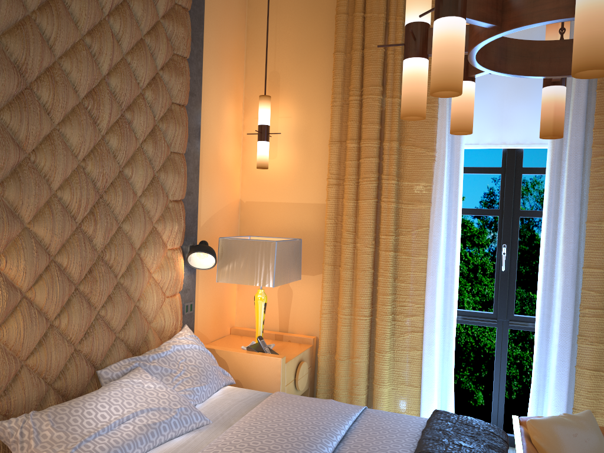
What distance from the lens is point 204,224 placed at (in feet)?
12.1

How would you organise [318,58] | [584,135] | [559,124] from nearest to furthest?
[559,124] < [584,135] < [318,58]

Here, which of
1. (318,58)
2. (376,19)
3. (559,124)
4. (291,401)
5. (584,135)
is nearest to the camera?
(559,124)

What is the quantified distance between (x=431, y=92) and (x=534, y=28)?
8.83ft

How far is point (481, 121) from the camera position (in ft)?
12.2

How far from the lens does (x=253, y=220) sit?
13.5 feet

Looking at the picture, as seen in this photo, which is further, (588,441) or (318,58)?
(318,58)

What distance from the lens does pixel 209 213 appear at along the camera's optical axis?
3729 mm

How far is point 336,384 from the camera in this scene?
12.1 ft

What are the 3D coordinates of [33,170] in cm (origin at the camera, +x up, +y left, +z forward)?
(28, 113, 220)

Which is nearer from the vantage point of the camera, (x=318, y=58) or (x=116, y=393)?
(x=116, y=393)

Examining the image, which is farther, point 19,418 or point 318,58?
point 318,58

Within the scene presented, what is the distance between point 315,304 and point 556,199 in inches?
71.2

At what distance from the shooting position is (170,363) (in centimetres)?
290

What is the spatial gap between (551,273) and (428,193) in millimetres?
922

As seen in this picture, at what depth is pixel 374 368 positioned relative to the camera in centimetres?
361

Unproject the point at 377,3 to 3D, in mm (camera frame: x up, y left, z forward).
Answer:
(1580, -508, 3536)

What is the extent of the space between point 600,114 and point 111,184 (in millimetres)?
2841

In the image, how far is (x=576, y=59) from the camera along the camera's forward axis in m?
1.19

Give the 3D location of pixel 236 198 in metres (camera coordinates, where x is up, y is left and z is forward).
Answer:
(0.31, 0.51, 4.12)

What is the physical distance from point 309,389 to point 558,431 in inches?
72.8

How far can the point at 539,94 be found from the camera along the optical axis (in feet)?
11.8

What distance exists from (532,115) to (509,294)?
125 cm
